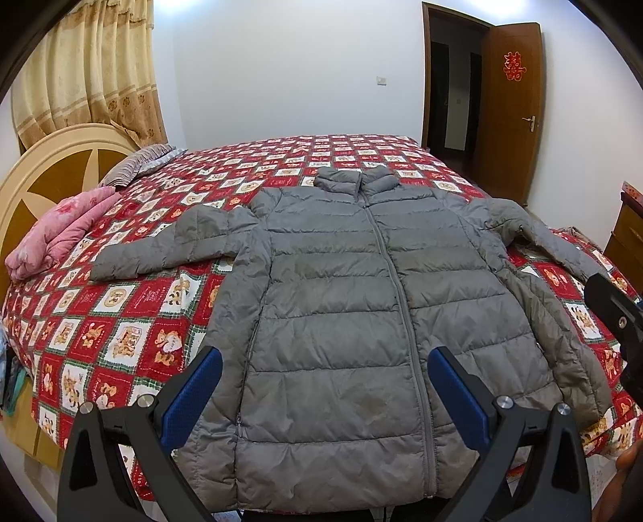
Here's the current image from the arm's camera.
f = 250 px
The point at 351,409: more than 12 centimeters from the lens or not?
yes
The bed at 133,317: more than 67 centimeters from the lens or not?
no
The striped pillow at 127,168: more than 45 centimeters from the lens or not?
yes
The point at 424,182: more than 100 centimeters from the lens or not?
no
